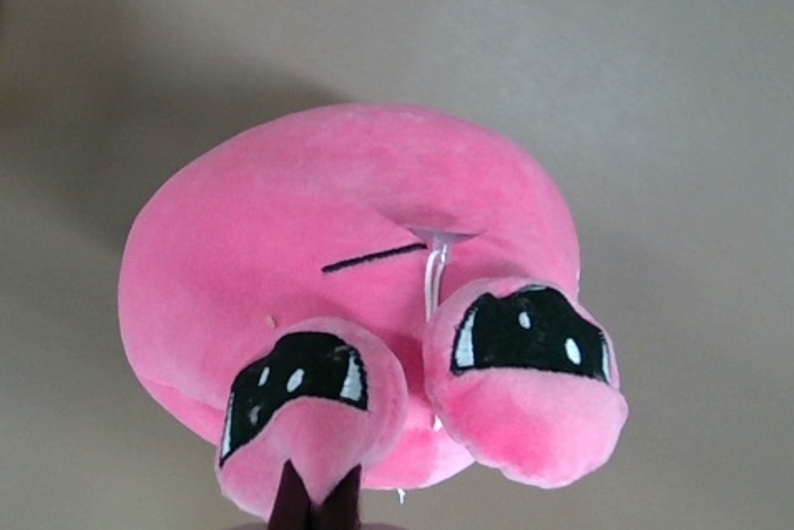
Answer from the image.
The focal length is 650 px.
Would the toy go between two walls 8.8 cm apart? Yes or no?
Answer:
No.
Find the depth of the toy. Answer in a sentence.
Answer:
I'd estimate 19.5 cm.
